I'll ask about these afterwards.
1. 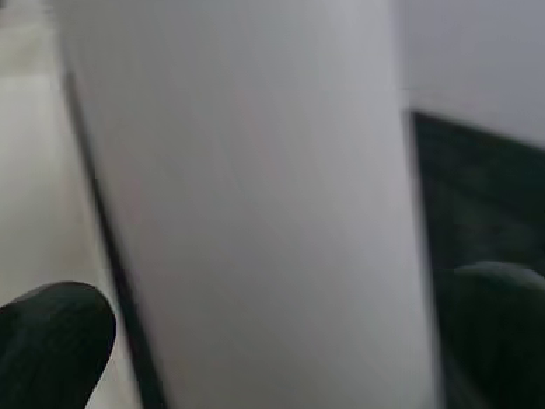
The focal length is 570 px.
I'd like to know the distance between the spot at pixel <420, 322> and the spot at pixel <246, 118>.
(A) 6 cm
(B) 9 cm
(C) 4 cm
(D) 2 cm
C

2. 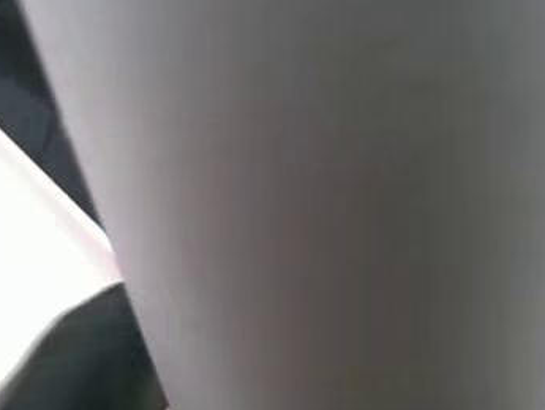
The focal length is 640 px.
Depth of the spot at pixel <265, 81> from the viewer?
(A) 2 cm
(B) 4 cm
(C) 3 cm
B

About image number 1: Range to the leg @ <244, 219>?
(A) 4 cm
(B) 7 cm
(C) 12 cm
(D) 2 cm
B

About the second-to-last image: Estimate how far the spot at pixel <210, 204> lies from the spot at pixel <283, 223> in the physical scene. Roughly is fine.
1 cm

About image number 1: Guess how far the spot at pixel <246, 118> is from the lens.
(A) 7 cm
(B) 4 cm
A

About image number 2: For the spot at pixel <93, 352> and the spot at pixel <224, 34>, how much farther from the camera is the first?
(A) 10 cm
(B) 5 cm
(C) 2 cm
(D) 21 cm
C

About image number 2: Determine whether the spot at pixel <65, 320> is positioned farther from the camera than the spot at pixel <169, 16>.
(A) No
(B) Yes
B

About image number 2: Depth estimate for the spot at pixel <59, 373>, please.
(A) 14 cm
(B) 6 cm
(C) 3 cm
B

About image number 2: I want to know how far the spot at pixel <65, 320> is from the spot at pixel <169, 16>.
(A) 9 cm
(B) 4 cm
B

